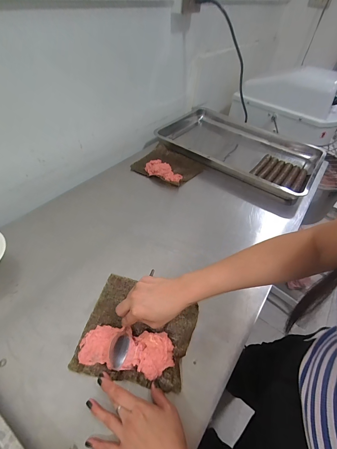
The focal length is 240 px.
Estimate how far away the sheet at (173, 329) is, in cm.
43.8
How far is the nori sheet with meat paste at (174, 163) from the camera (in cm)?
82.7
